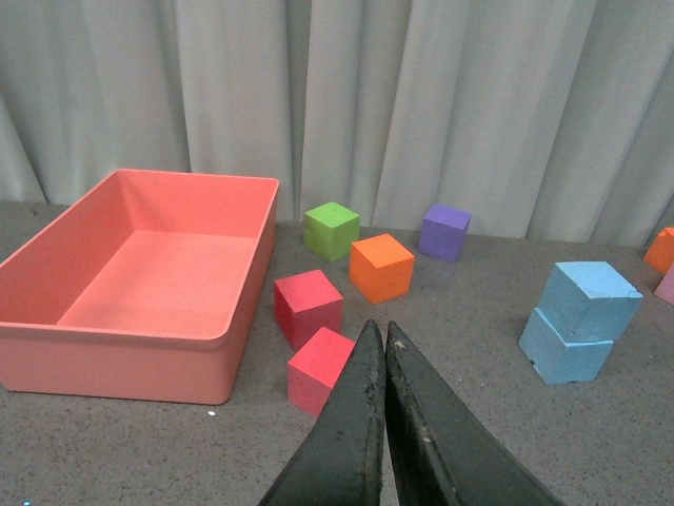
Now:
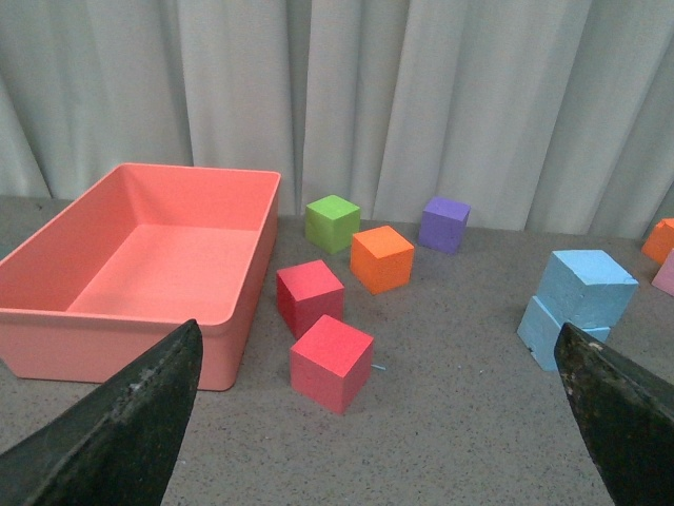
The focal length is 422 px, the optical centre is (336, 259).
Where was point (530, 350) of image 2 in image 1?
[532, 363]
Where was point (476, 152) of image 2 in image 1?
[477, 159]
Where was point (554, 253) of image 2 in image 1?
[557, 265]
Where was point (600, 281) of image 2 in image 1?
[605, 295]
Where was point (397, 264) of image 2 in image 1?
[397, 273]
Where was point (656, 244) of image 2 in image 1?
[659, 253]
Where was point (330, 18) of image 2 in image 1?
[329, 23]
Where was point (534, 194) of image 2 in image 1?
[535, 202]
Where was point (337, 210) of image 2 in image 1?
[336, 217]
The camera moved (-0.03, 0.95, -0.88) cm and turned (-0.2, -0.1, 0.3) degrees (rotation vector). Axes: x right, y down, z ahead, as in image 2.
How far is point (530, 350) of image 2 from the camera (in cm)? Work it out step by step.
Match in image 1: (532, 363)
Lens distortion: small
With the camera's turn undone = (532, 363) rotated by (0.2, 0.1, -0.3) degrees = (533, 360)
Parallax in y = 360 - 350 = 10 px
Pixels from centre = 360 - 259 = 101 px
Depth = (focal length * move down - pixels from centre * move ahead) / parallax = (422 * 0.95 - 101 * (-0.88)) / 10 = (400.9 - (-88.88)) / 10 = 489.78 / 10 = 49.0 cm
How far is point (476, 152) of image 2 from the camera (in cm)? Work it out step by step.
Match in image 1: (477, 159)
Lens distortion: small
With the camera's turn undone = (477, 159) rotated by (0.2, 0.1, -0.3) degrees = (477, 157)
Parallax in y = 157 - 152 = 5 px, too small to triangulate
Depth ~ 66.7 cm
